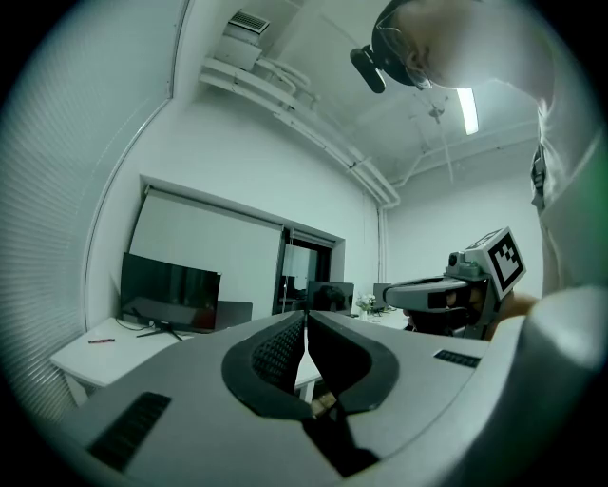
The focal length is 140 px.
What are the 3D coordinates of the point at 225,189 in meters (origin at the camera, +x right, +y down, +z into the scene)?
(-0.686, -0.468, 1.129)

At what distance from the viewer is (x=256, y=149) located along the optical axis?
4.472ft

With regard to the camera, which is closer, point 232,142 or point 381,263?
point 232,142

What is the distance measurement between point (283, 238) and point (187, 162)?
124.3 cm

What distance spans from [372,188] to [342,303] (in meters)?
2.199

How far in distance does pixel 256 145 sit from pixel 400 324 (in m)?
2.745

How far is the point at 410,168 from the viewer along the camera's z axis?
227.2 centimetres

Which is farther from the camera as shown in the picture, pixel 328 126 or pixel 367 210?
pixel 367 210

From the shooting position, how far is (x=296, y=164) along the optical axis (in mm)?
1680

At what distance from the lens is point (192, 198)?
1063mm

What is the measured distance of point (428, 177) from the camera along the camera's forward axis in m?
2.316

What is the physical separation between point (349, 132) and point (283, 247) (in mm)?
2305

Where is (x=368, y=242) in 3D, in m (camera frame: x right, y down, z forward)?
(1.150, -0.016, 2.447)

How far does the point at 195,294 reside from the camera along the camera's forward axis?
741mm

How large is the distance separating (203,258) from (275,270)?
0.716 metres

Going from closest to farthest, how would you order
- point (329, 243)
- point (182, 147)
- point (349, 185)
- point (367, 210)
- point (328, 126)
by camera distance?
1. point (182, 147)
2. point (328, 126)
3. point (329, 243)
4. point (349, 185)
5. point (367, 210)

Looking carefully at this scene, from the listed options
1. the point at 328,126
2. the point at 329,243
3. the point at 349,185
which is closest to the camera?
the point at 328,126

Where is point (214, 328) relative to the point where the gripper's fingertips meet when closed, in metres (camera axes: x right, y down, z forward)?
(-0.600, 0.513, 0.667)

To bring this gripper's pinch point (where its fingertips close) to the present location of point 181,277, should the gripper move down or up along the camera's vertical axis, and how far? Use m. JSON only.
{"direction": "down", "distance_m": 0.155}

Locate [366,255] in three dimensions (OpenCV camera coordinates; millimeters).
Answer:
(1069, 213, 2347)

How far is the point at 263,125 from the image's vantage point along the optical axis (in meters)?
1.461

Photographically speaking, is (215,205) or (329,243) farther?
(329,243)

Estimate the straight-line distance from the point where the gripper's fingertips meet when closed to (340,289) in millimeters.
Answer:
1491

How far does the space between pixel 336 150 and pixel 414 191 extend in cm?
209.6

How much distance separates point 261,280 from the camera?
1390 mm

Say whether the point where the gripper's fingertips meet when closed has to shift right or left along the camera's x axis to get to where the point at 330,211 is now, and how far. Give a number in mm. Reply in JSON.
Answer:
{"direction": "right", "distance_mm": 349}

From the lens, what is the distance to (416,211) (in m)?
2.473
